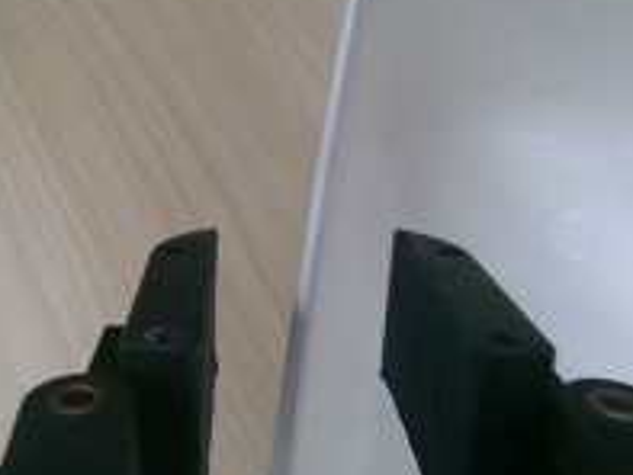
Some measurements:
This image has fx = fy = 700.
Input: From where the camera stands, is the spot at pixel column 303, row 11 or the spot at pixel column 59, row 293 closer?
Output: spot at pixel column 59, row 293
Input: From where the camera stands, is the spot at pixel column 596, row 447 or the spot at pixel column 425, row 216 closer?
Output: spot at pixel column 596, row 447
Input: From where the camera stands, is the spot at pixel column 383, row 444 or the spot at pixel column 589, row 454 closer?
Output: spot at pixel column 589, row 454
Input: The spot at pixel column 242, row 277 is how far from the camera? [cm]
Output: 26.8
